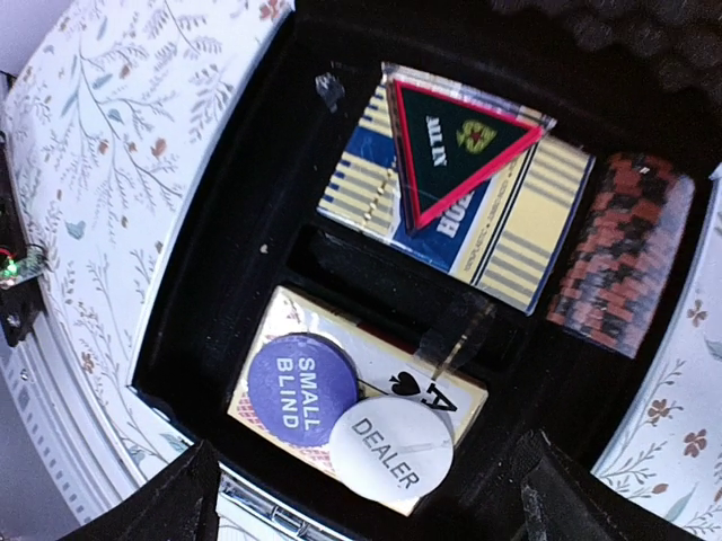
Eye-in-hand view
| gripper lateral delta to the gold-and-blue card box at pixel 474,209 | right 4 centimetres |
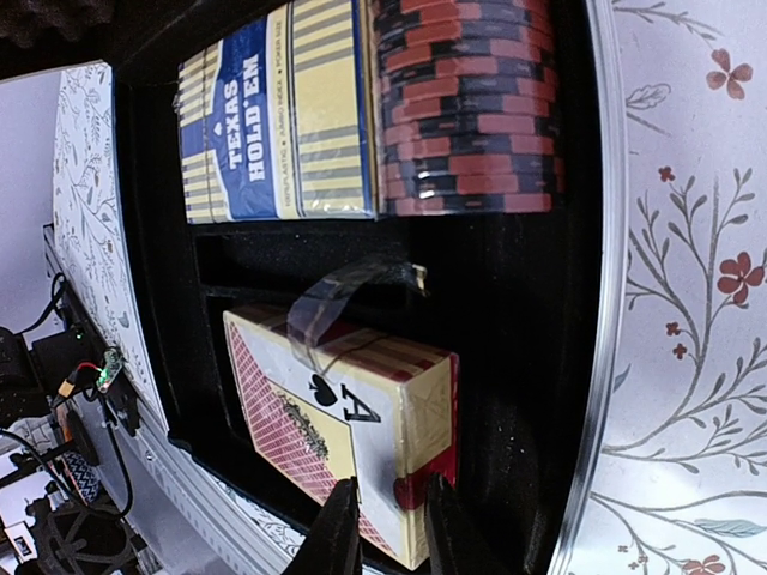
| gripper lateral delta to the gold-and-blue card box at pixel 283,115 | left 3 centimetres |
